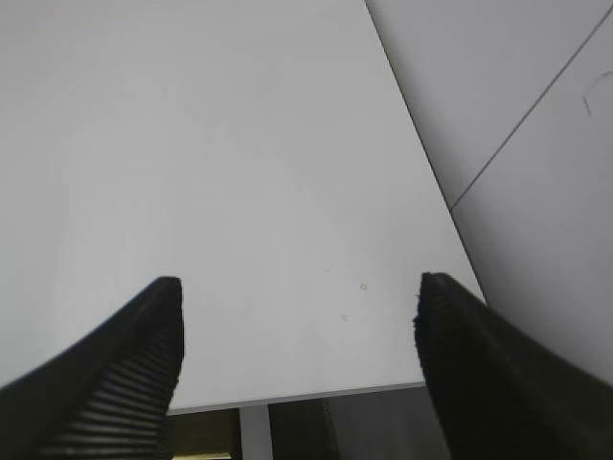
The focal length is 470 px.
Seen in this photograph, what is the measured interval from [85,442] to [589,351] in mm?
392

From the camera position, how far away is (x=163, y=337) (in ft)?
0.338

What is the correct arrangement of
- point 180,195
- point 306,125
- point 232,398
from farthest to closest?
point 306,125 > point 180,195 > point 232,398

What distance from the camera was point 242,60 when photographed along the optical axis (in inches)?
22.05

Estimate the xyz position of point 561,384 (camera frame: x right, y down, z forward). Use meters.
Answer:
(0.039, 0.026, 0.072)

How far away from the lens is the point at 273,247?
42.1cm

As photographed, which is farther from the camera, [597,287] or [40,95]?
[40,95]

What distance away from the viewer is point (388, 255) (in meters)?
0.448

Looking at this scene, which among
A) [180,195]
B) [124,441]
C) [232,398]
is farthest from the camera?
[180,195]

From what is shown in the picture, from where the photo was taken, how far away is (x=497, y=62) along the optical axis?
437 millimetres

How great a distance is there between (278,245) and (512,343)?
0.344 m

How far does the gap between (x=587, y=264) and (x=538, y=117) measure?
125 millimetres

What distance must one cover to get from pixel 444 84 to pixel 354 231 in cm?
20.9

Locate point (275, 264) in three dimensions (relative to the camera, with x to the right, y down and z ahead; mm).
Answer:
(-30, 46, 411)

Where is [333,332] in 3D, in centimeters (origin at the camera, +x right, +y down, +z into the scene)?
(2.0, 9.9, 38.9)

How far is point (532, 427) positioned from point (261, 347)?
12.42 inches

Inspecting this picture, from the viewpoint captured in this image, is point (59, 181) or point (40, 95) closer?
point (59, 181)

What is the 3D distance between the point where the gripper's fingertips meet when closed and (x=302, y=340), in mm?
268

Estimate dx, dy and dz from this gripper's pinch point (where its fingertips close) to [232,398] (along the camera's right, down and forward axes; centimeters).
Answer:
(-5.4, 10.8, 21.8)

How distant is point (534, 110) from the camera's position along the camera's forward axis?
1.298 ft

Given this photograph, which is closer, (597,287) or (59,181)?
(597,287)

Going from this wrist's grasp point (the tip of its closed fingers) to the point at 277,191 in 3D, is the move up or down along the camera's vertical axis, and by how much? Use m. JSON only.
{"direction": "up", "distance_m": 0.046}

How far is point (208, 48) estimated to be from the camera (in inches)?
21.96

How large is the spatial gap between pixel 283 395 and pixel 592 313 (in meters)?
0.240

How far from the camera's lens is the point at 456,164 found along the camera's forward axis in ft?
1.706

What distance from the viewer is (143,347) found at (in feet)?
0.303

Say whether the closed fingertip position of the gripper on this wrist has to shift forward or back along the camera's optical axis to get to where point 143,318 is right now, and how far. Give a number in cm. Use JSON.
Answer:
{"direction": "back", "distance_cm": 2.7}
